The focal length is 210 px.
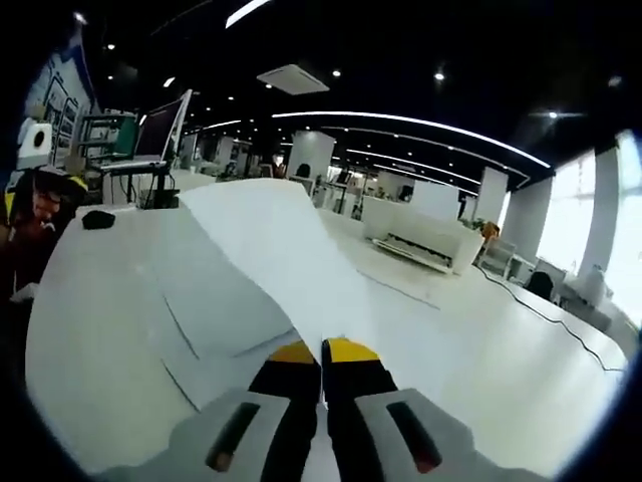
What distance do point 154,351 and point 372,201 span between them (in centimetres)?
69.0

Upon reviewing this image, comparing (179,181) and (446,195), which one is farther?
(179,181)

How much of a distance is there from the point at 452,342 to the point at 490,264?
296.0 cm

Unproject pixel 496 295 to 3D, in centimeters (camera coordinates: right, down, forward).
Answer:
(53.4, 16.2, 46.6)

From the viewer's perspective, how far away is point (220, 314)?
21.2 centimetres

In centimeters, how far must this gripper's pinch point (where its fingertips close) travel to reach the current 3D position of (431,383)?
15.2

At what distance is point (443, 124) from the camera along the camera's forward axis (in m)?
3.03

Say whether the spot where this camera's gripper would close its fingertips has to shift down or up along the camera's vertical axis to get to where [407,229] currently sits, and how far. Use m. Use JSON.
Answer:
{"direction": "up", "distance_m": 0.100}

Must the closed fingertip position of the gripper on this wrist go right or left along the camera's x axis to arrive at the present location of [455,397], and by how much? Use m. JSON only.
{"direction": "right", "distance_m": 0.134}

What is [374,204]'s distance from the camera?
687 millimetres

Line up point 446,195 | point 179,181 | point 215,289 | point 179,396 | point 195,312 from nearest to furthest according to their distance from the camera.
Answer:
1. point 179,396
2. point 195,312
3. point 215,289
4. point 446,195
5. point 179,181

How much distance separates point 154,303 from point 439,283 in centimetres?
57.6

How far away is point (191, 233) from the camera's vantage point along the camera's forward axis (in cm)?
40.8

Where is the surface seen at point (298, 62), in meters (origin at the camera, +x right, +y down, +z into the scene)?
(-0.327, -2.549, 2.164)

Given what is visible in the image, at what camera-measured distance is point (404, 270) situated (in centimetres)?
50.7

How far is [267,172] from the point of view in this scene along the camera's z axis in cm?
355.8

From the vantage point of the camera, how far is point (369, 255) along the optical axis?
55.8 centimetres

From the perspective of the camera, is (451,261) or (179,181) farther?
(179,181)

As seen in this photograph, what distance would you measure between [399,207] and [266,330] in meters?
0.57

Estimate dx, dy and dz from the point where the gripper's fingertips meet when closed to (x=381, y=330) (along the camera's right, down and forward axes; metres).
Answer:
(0.068, 0.061, 0.127)

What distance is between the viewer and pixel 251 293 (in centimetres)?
27.0

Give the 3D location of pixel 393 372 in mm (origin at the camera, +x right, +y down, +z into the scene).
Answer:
(77, 138, 185)

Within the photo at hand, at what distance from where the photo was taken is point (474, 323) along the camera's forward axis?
30.0cm

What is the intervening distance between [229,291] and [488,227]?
312.1cm

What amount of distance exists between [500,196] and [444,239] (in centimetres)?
535.8

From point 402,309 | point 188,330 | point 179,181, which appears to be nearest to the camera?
point 188,330
